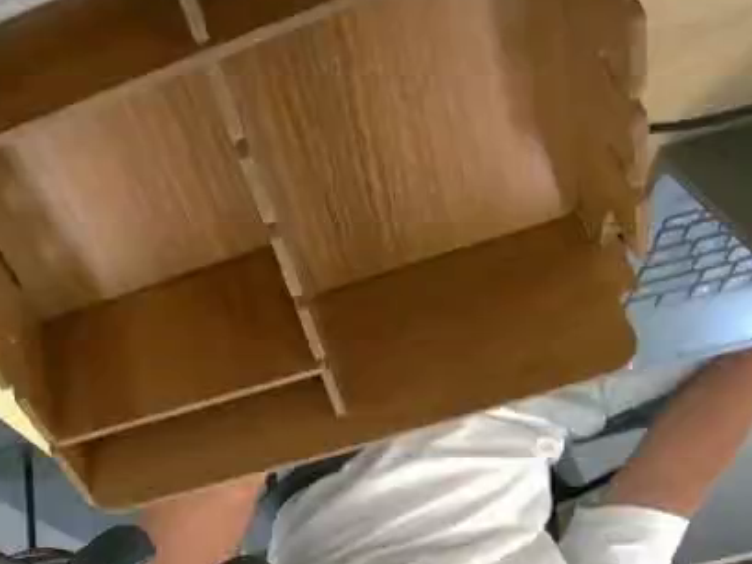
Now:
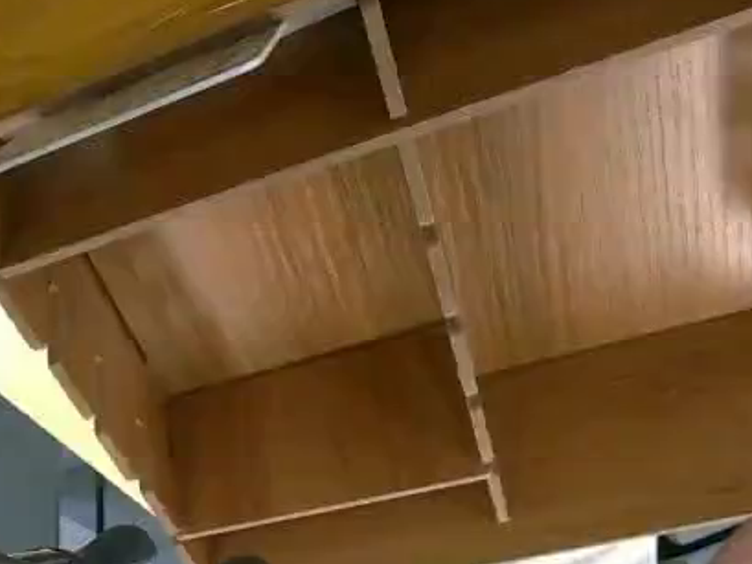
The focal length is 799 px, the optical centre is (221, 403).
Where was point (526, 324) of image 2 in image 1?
[358, 241]
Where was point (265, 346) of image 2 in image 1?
[126, 270]
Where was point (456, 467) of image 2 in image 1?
[294, 365]
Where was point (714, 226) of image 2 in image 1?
[505, 150]
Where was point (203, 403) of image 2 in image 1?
[75, 325]
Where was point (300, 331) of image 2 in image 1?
[158, 254]
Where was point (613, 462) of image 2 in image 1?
[432, 357]
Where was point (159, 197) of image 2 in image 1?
[3, 119]
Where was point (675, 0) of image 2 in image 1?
out of view
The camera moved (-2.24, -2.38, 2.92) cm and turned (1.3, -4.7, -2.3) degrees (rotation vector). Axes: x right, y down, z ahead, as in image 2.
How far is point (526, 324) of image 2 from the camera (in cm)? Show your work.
Match in image 1: (358, 241)
Lens distortion: small
With the camera's turn undone = (358, 241) rotated by (-1.3, 4.7, 2.3) degrees = (432, 264)
Shift in x = 432 − 526 = -94 px
Pixels from centre = 432 − 221 = 211 px
Depth = (focal length × move right − pixels from centre × move ahead) / shift = (799 × (-2.24) − 211 × 2.92) / (-94) = (-1789.76 − 616.12) / (-94) = -2405.88 / (-94) = 25.6 cm
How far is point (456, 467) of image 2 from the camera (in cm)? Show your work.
Match in image 1: (294, 365)
Lens distortion: small
With the camera's turn undone = (294, 365) rotated by (-1.3, 4.7, 2.3) degrees = (362, 387)
Shift in x = 362 − 456 = -94 px
Pixels from centre = 362 − 221 = 141 px
Depth = (focal length × move right − pixels from centre × move ahead) / shift = (799 × (-2.24) − 141 × 2.92) / (-94) = (-1789.76 − 411.72) / (-94) = -2201.48 / (-94) = 23.4 cm
